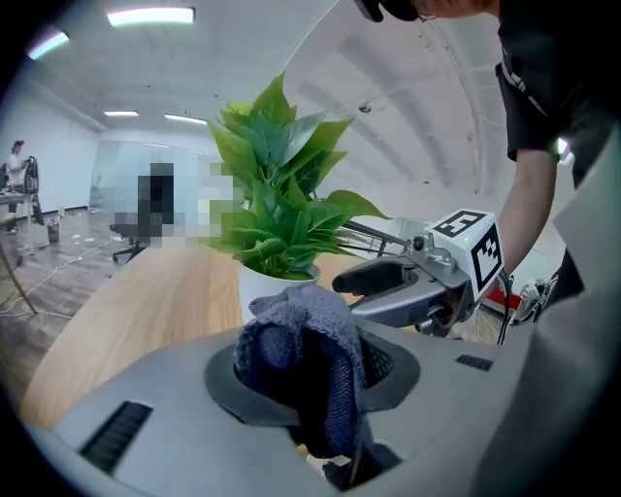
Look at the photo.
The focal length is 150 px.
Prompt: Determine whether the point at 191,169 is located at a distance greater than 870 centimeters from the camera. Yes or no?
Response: No.

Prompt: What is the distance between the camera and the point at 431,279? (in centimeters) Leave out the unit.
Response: 13

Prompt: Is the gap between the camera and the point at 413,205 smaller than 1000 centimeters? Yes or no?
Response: Yes.

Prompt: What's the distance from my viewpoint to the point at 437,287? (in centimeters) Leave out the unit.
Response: 11

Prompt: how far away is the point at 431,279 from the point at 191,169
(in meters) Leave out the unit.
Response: 5.82

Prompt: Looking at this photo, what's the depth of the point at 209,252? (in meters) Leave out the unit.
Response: 0.41

